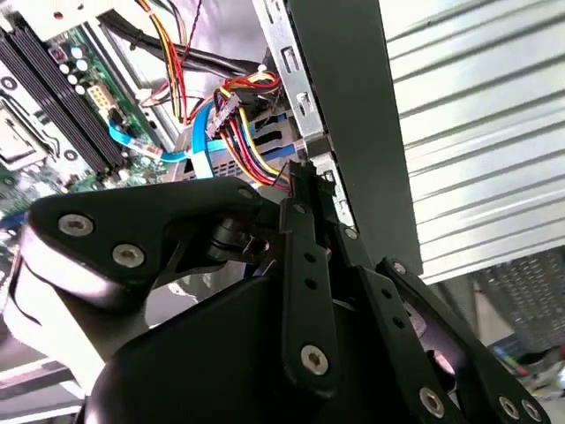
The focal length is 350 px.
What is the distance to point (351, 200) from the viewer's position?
0.679 ft

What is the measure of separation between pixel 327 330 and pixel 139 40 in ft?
0.830

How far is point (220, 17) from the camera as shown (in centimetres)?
29.0

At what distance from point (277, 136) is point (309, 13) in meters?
0.131

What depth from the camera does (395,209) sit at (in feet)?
0.703

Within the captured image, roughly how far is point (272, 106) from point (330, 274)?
21.5cm

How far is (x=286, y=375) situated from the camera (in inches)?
2.30

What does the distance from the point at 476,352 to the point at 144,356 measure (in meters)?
0.082

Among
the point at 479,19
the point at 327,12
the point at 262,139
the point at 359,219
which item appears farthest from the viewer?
the point at 479,19

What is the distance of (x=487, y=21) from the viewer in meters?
0.319

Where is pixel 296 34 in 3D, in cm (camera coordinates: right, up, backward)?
(0.7, 7.7, -15.3)

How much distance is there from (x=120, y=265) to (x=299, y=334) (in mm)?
37

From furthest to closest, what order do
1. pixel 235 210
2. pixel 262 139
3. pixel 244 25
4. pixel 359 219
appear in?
pixel 244 25
pixel 262 139
pixel 359 219
pixel 235 210

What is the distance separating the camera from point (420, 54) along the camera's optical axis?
33.2 centimetres

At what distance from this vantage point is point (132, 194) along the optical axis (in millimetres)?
85

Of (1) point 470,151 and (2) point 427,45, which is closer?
(2) point 427,45

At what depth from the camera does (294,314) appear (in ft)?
0.233

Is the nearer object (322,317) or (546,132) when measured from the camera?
(322,317)

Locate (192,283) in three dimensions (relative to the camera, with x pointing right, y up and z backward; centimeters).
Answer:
(-7.1, -5.9, -27.7)

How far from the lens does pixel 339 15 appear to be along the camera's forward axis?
0.144 metres

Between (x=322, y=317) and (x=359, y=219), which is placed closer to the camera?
(x=322, y=317)

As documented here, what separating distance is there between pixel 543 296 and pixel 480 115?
512 mm

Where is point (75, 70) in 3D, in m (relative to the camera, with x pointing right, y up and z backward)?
(-0.174, 0.118, -0.292)
